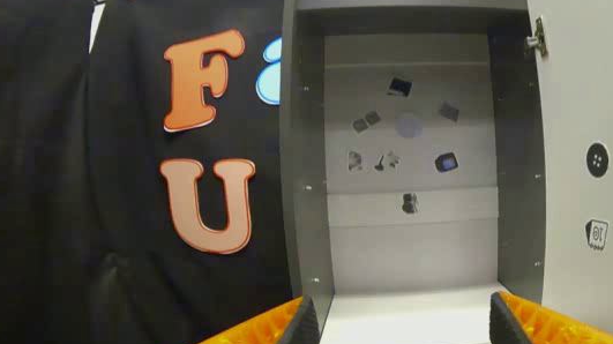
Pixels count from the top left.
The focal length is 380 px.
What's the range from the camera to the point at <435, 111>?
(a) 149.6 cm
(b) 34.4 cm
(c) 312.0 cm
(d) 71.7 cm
d
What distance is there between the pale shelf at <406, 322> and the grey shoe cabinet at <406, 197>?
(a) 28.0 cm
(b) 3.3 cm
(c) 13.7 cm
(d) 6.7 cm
a
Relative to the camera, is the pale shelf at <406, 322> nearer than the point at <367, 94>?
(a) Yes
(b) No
a
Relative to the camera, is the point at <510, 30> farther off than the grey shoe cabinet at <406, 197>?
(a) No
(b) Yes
a
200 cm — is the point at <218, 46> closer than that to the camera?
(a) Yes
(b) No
a
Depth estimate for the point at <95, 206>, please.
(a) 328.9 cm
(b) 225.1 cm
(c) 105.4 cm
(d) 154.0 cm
c
